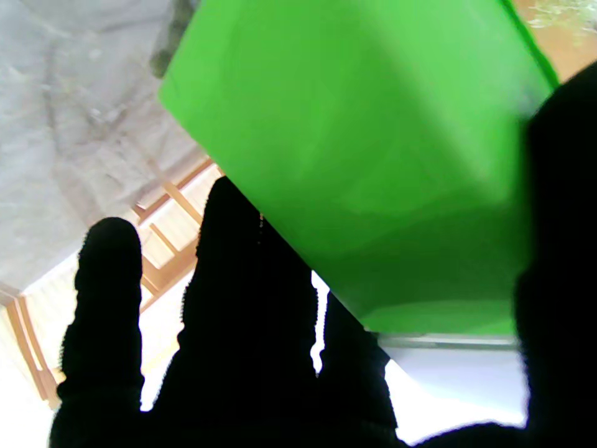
Does the camera see pixel (20, 280) from a shorter distance than pixel (53, 190)?

no

Tell me how far it is between pixel (12, 352) and pixel (158, 190). (Unit: mm) Leave out the unit.

249

How far away from the viewer does pixel (193, 173) sit, in mm? Leave out the unit.

455

If you measured straight from pixel (193, 173) to pixel (20, 280) with a ruler, what would you get, in mm? Leave out the unit.

231

Range to pixel (12, 352), in mm? Leave out the unit.

355

